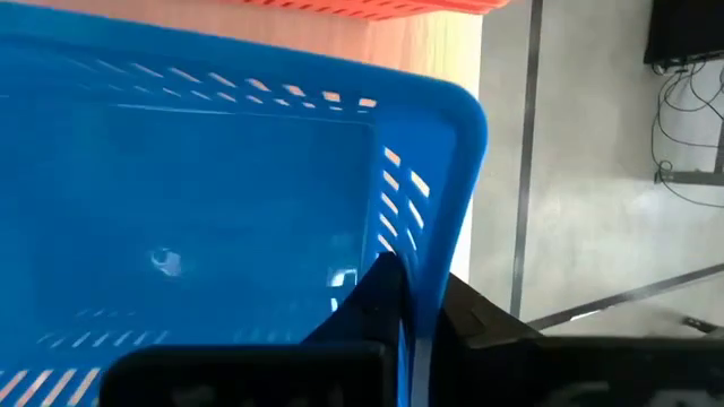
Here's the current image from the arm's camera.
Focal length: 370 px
Seen from the camera, the spot at (692, 269) lies at a depth of 7.0 ft.
The spot at (612, 201) is at a depth of 5.4 ft.
Seen from the camera, the spot at (584, 55) lies at a depth of 4.7 ft.
In camera coordinates, the spot at (611, 174) has a depth of 5.3 ft.
